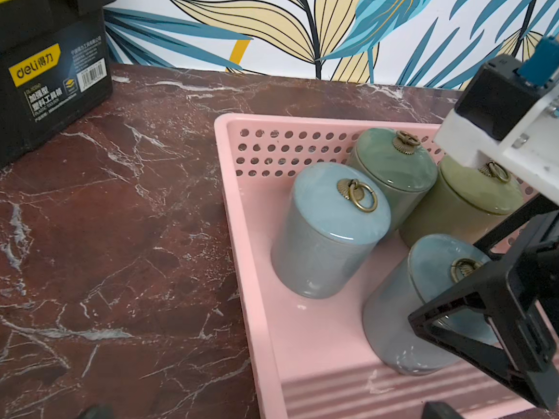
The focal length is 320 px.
(1) Hooking the green canister seen at x=390, y=157 and towing it leftward across the picture would take it which way, away from the centre or toward the centre?
A) away from the centre B) toward the centre
Solution: B)
(2) If a printer prints this photo starting from its bottom edge, which of the green canister seen at x=390, y=157 or the blue tea canister seen at x=336, y=225 gets printed first?
A) the green canister B) the blue tea canister
Solution: B)
